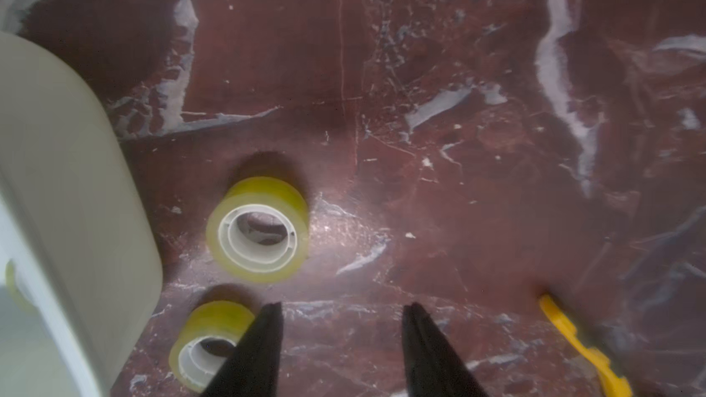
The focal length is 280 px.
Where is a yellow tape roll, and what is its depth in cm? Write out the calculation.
Location: (256, 262)
Edge pixels: (206, 229), (307, 229)
Span in the image = 307 - 206 = 101 px
True span ≈ 4.6 cm
Depth = focal length * true span / span in the image = 280 * 4.6 / 101 = 12.8 cm
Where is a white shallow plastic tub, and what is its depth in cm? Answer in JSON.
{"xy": [44, 207], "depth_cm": 8.2}
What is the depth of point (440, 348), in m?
0.072
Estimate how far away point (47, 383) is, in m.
0.138
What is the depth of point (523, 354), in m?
0.188
